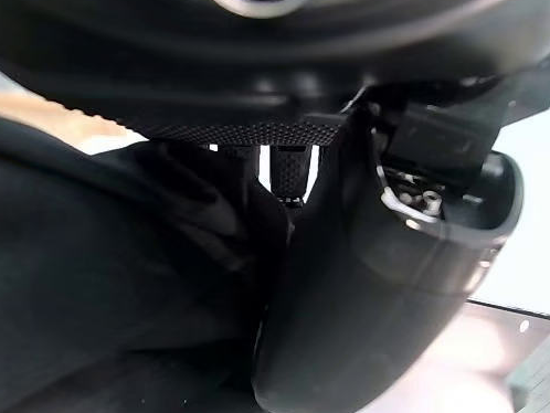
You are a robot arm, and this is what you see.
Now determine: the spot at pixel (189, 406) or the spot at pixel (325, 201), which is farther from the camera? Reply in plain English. Comparing the spot at pixel (189, 406) with the spot at pixel (325, 201), the object at greater depth is the spot at pixel (189, 406).
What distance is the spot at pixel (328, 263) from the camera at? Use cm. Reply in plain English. The distance between the camera and the spot at pixel (328, 263) comes out to 6.9 cm.
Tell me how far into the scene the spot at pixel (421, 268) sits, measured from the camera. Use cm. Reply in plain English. From the lens, the spot at pixel (421, 268) is about 6.0 cm away.
